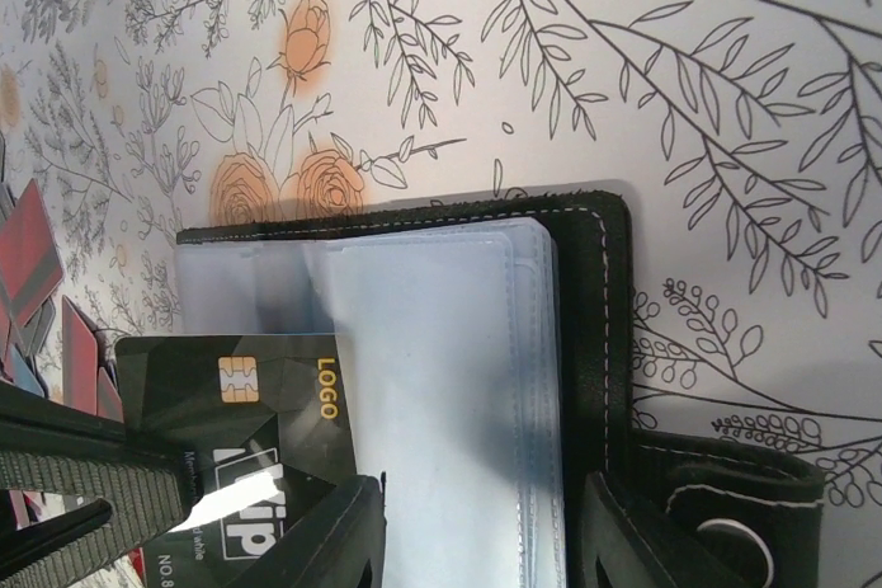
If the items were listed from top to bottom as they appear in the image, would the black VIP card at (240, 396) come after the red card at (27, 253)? yes
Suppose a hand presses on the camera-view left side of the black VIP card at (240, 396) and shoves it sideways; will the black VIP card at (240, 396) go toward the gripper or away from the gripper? toward the gripper
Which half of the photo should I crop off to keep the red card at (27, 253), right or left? right
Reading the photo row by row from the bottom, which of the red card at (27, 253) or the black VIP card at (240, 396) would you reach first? the black VIP card
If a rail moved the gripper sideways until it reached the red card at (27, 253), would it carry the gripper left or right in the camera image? left
